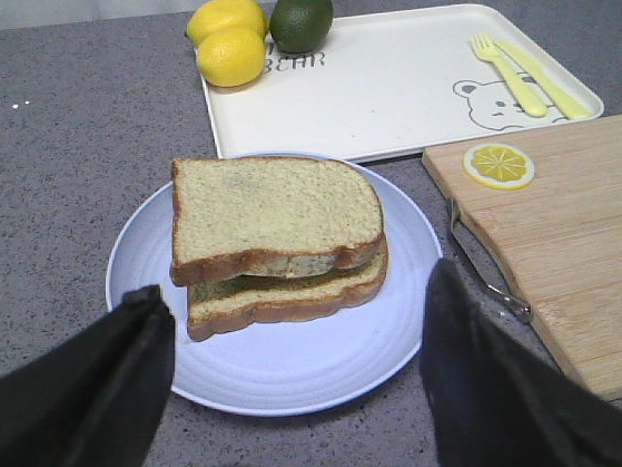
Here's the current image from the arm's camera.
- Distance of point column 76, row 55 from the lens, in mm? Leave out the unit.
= 624
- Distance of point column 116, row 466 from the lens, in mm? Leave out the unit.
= 88
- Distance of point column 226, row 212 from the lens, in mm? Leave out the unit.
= 354
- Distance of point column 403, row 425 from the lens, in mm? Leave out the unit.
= 324
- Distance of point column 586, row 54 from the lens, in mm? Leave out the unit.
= 632
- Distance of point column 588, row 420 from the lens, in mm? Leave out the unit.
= 72
